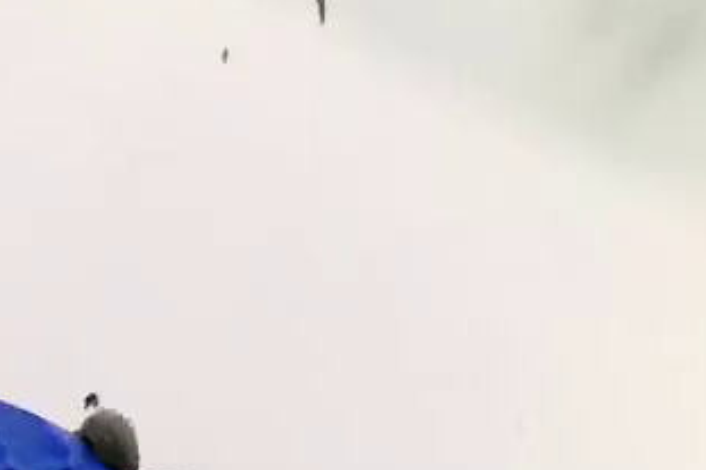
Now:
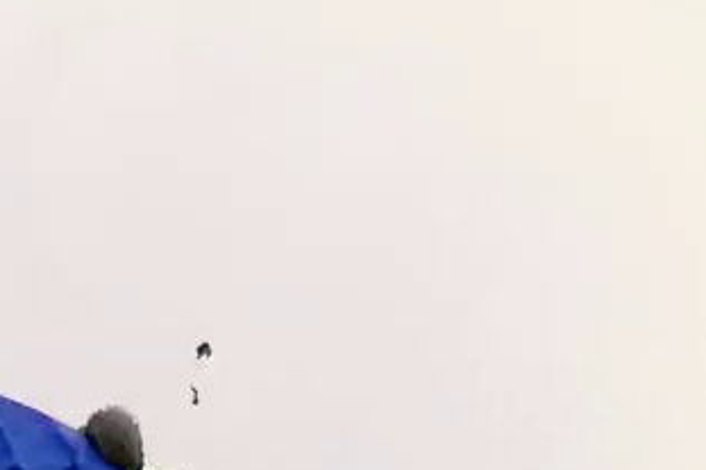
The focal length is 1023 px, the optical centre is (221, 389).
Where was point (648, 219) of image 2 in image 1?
[496, 392]
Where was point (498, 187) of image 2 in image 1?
[378, 323]
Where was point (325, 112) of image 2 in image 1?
[239, 202]
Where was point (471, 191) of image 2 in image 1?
[355, 320]
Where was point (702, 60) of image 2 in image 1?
[565, 264]
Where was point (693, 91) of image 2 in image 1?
[552, 290]
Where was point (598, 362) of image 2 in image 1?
out of view
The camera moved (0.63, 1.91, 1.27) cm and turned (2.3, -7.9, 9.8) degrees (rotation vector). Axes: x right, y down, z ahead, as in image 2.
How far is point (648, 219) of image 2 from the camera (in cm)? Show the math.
Match in image 1: (496, 392)
Lens distortion: small
Corrected for the turn = (496, 392) rotated by (-2.3, 7.9, -9.8) degrees = (653, 372)
Parallax in y = 372 - 219 = 153 px
Pixels from centre = 372 - 389 = -17 px
Depth = (focal length * move down - pixels from centre * move ahead) / parallax = (1023 * 1.91 - (-17) * 1.27) / 153 = (1953.93 - (-21.59)) / 153 = 1975.52 / 153 = 12.9 cm
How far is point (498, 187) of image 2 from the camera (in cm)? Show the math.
Match in image 1: (378, 323)
Lens distortion: small
Corrected for the turn = (378, 323) rotated by (-2.3, 7.9, -9.8) degrees = (515, 324)
Parallax in y = 324 - 187 = 137 px
Pixels from centre = 324 - 389 = -65 px
Depth = (focal length * move down - pixels from centre * move ahead) / parallax = (1023 * 1.91 - (-65) * 1.27) / 137 = (1953.93 - (-82.55)) / 137 = 2036.48 / 137 = 14.9 cm
